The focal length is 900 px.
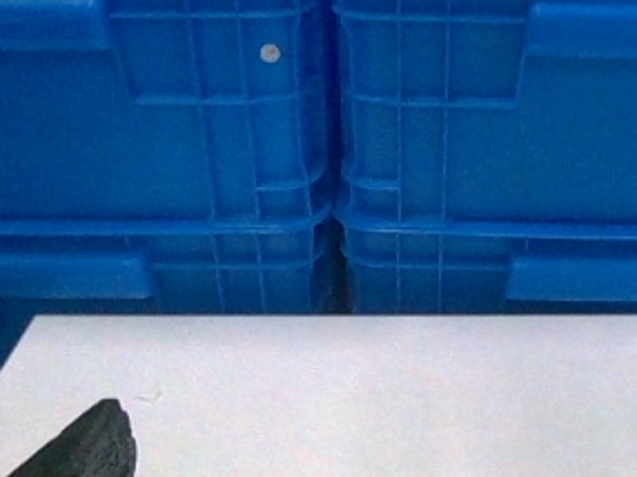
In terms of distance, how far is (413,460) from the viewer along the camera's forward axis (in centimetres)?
44.3

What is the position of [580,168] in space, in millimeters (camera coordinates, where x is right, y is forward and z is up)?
(150, 504, 41)

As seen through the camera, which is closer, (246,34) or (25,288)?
(246,34)

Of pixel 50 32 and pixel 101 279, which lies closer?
pixel 50 32

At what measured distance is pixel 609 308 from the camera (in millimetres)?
547

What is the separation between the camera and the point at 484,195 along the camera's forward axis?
20.49 inches

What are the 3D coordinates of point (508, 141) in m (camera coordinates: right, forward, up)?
(0.107, 0.499, 0.055)

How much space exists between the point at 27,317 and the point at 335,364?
209 millimetres

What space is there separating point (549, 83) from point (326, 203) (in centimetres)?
15.1

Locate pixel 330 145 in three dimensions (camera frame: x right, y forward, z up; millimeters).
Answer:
(8, 543, 56)

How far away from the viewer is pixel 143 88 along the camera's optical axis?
49.9 centimetres

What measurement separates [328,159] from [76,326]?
0.585 feet

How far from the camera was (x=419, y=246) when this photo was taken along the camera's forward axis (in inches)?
21.32

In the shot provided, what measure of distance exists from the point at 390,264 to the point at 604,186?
0.14 m

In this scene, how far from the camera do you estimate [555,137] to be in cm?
49.5

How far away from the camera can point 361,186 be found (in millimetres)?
525

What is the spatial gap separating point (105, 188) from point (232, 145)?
0.08 meters

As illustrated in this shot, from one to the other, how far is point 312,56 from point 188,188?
4.13 inches

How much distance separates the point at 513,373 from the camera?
1.611 ft

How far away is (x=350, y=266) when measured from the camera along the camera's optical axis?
562mm
